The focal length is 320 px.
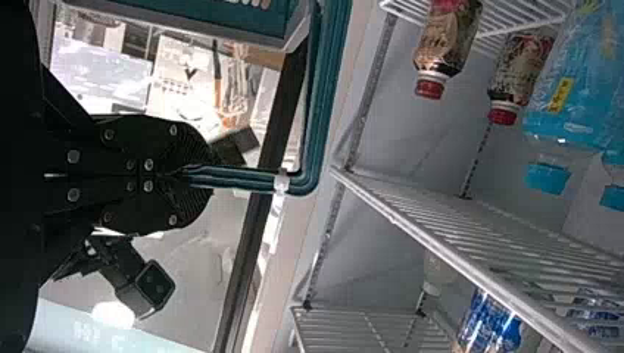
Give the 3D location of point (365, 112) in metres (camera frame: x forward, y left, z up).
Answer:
(0.585, -0.098, 0.115)

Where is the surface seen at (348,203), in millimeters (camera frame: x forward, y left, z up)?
(601, -67, -54)

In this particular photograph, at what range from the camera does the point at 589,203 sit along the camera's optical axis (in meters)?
0.47

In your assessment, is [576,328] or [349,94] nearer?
[576,328]

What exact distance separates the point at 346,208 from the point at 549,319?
42.0 cm

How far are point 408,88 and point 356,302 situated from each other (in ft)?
1.46

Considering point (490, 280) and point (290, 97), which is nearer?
point (490, 280)

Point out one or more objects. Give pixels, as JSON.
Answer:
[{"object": "basket handle", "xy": [242, 178]}]

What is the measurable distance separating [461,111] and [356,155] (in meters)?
0.24

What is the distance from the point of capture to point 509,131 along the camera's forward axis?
618mm

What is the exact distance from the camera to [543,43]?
1.446 ft

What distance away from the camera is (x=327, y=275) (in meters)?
0.63

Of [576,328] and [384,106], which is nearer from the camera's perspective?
[576,328]

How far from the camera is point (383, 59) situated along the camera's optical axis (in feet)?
1.87

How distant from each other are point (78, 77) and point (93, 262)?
430 mm

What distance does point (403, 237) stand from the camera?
2.163ft

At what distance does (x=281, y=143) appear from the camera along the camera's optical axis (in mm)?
562

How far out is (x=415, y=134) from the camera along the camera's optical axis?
0.62m
